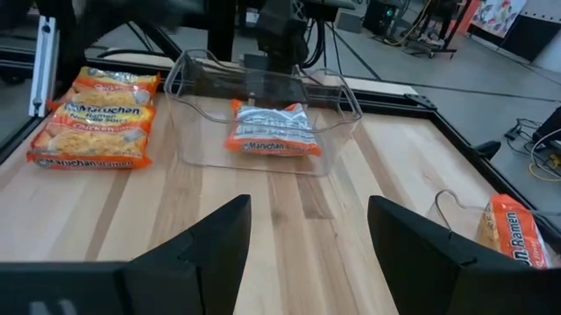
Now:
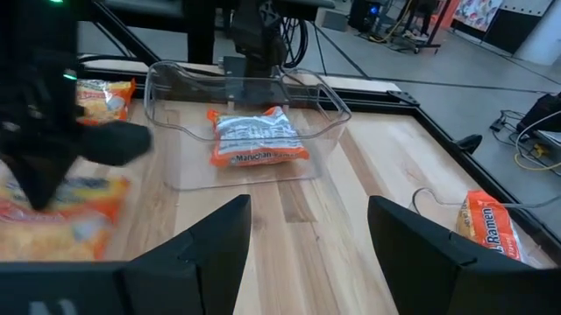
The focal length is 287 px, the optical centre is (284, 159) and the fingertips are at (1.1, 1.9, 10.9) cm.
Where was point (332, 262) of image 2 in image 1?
[351, 261]
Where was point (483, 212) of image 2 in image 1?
[507, 215]
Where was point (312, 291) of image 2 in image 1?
[331, 287]
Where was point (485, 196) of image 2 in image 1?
[509, 200]
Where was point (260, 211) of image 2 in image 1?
[279, 204]
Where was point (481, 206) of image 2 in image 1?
[505, 210]
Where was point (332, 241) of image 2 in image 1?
[350, 240]
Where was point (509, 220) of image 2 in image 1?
[534, 224]
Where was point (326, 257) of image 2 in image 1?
[345, 256]
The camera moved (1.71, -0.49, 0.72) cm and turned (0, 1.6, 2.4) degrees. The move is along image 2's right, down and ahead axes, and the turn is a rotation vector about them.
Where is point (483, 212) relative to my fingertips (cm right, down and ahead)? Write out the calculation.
In image 1: (507, 215)
Lens distortion: small
Without the rotation = (507, 215) rotated by (0, -1.6, -2.4) degrees = (497, 205)
Shift in x = 497 - 483 = 14 px
Pixels from centre = 497 - 284 = 213 px
Depth = (focal length × move right - pixels from centre × move ahead) / shift = (287 × 1.71 - 213 × 0.72) / 14 = (490.77 - 153.36) / 14 = 337.41 / 14 = 24.1 cm
Right of the camera = (x - centre x) × depth / focal length = (483 - 284) × 24.1 / 287 = 16.7 cm
Down from the camera = (y - centre y) × depth / focal length = (212 - 159) × 24.1 / 287 = 4.5 cm
From the fingertips = (right, down, depth) - fingertips = (16.7, 4.5, 24.1) - (1.1, 1.9, 10.9) = (15.6, 2.6, 13.2) cm
If I closed now, would that point be between the fingertips? no
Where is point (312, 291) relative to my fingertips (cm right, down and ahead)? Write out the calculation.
In image 1: (331, 287)
Lens distortion: small
Without the rotation = (331, 287) rotated by (0, -1.6, -2.4) degrees = (328, 285)
Shift in x = 328 - 312 = 16 px
Pixels from centre = 328 - 284 = 44 px
Depth = (focal length × move right - pixels from centre × move ahead) / shift = (287 × 1.71 - 44 × 0.72) / 16 = (490.77 - 31.68) / 16 = 459.09 / 16 = 28.7 cm
Right of the camera = (x - centre x) × depth / focal length = (312 - 284) × 28.7 / 287 = 2.8 cm
Down from the camera = (y - centre y) × depth / focal length = (291 - 159) × 28.7 / 287 = 13.2 cm
From the fingertips = (right, down, depth) - fingertips = (2.8, 13.2, 28.7) - (1.1, 1.9, 10.9) = (1.7, 11.3, 17.8) cm
If I closed now, would that point be between the fingertips? no
